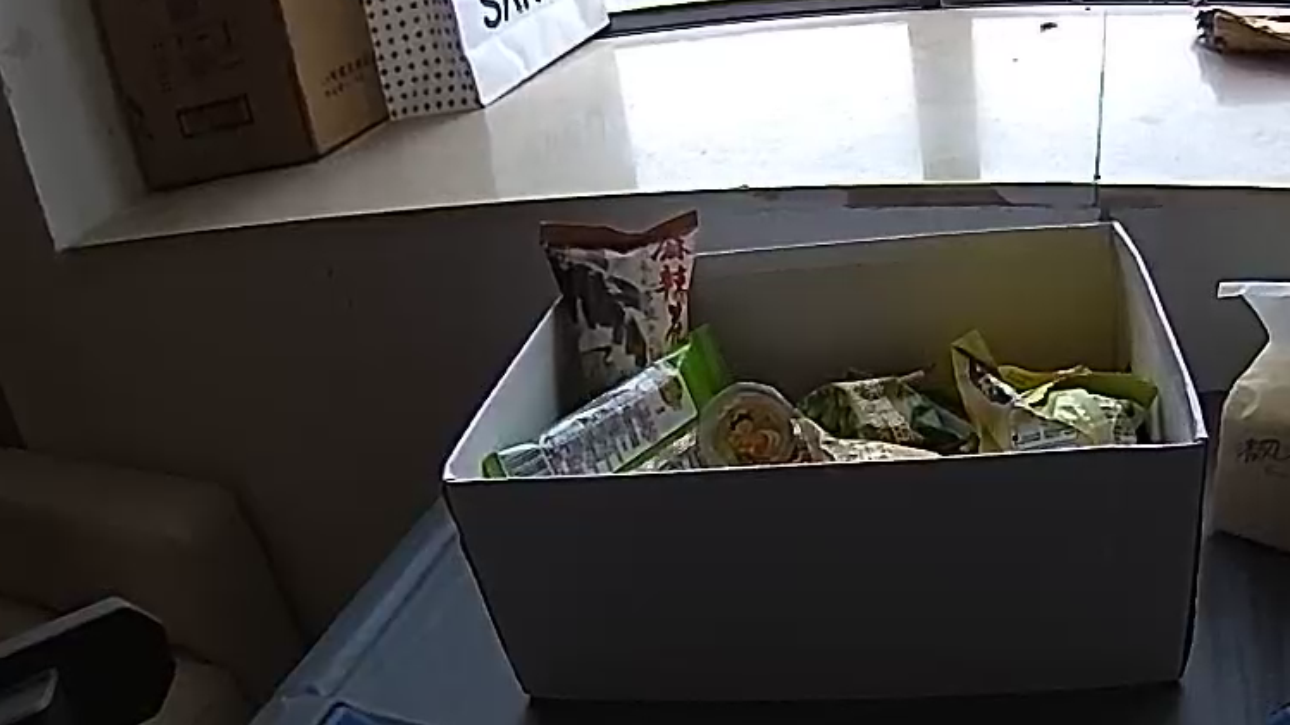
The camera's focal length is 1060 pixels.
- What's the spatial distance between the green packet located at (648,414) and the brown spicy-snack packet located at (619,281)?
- Around 7.4 centimetres.
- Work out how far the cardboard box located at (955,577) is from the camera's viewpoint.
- Around 39.1 centimetres.
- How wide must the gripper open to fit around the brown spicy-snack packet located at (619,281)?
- Around 6.5 centimetres.
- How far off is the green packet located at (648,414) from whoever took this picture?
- Around 49.6 centimetres.
